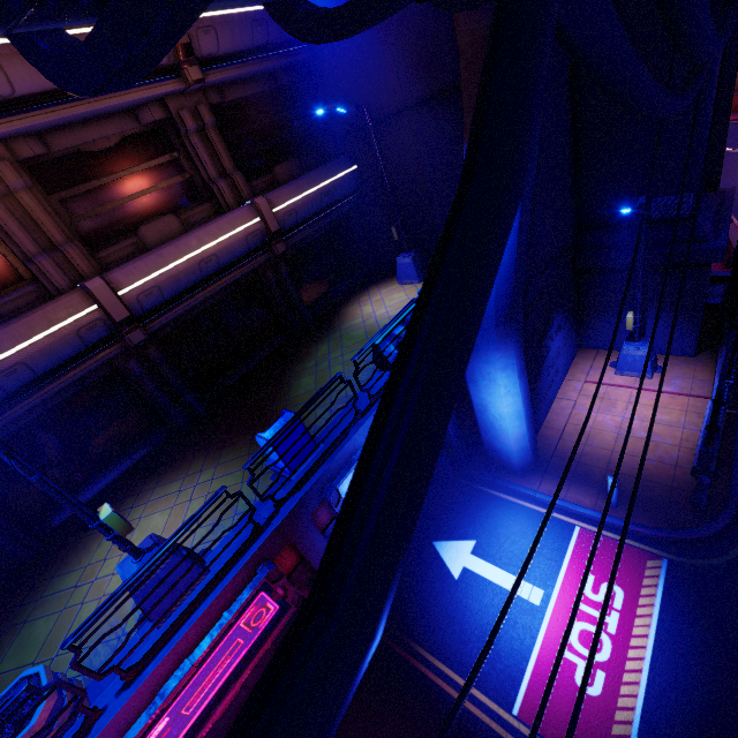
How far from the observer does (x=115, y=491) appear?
984 centimetres

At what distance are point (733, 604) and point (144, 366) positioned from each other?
14.5m

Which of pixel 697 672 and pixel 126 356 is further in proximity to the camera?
pixel 126 356

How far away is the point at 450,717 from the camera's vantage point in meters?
1.92

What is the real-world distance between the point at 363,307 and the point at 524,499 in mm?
8313

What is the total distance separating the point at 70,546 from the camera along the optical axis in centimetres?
870

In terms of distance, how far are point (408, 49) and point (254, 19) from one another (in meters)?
4.39

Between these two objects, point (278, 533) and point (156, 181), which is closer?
point (278, 533)

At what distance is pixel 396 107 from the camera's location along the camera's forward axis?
11633 mm

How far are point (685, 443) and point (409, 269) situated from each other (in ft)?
32.2

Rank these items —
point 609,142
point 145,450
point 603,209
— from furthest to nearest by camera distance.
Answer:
point 603,209 → point 609,142 → point 145,450

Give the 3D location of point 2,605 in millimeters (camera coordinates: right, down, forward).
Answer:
(-7833, 5070, 7895)

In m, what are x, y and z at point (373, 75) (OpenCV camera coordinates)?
(0.13, -9.10, 11.44)

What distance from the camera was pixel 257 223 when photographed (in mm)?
11133

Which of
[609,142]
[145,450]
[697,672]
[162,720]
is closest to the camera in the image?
[162,720]

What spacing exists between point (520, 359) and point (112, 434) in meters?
11.0

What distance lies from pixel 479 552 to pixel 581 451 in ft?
14.1

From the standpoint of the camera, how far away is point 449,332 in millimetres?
622

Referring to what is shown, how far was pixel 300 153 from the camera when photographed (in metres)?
13.4

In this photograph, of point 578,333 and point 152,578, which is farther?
point 578,333

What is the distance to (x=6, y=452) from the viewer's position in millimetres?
4793

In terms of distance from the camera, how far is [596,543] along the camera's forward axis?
9.89 ft

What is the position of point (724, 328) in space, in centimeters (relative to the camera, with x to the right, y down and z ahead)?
(1106, -127, 1147)
